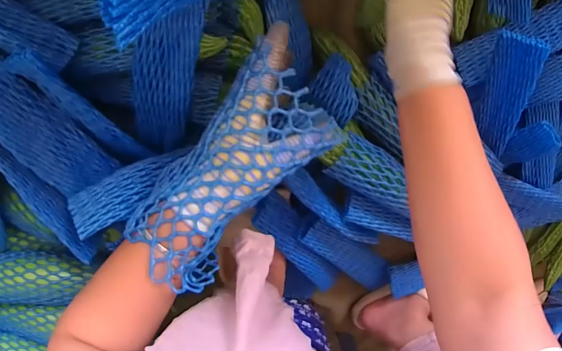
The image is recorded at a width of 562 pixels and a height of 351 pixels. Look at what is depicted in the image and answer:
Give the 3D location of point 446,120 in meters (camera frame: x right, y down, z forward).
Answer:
(0.121, -0.038, 0.240)

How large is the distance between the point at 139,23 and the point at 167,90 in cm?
13.9

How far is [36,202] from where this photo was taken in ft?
0.99

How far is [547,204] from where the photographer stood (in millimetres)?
419

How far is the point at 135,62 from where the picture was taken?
0.909 feet

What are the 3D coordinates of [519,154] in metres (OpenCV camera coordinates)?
(0.322, -0.019, 0.408)

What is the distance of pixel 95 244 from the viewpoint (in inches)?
13.83

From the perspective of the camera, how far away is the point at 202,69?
1.128 ft

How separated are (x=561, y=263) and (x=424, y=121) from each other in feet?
1.70

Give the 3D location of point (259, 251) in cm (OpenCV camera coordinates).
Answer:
(-2.0, 7.1, 33.2)

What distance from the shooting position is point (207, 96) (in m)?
0.34

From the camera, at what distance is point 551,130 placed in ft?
1.14

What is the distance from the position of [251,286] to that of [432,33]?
9.29 inches

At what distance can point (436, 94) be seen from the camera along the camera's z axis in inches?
9.45

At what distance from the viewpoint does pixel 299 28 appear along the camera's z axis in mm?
356
